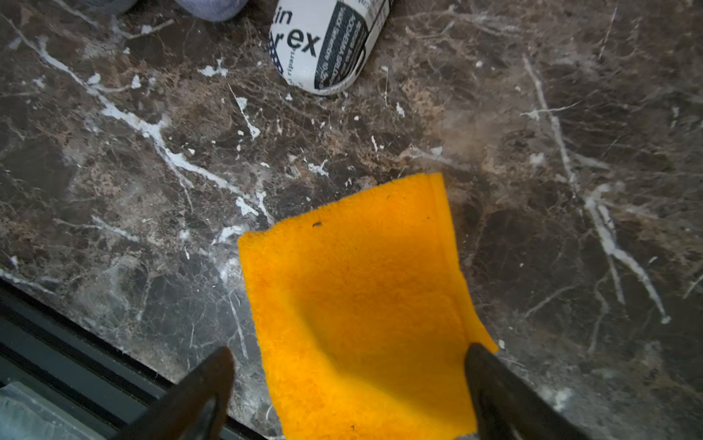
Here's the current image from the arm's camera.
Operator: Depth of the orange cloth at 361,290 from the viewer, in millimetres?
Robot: 119
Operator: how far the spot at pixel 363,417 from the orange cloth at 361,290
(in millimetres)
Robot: 58
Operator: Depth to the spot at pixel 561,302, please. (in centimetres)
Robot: 15.5
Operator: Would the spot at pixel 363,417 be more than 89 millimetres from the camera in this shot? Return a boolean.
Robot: true
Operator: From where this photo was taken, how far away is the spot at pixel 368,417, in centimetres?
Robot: 12.0
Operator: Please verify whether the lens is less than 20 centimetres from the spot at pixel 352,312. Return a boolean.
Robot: true
